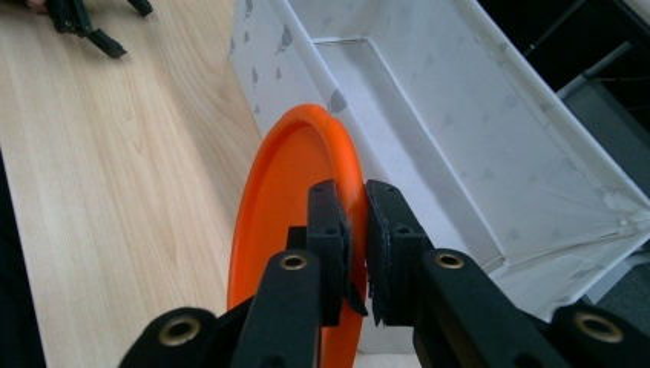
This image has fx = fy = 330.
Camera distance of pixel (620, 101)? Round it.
146 centimeters

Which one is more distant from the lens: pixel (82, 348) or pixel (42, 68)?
pixel (42, 68)

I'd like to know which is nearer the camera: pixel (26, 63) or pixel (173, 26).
pixel (26, 63)

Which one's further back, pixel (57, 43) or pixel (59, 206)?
pixel (57, 43)

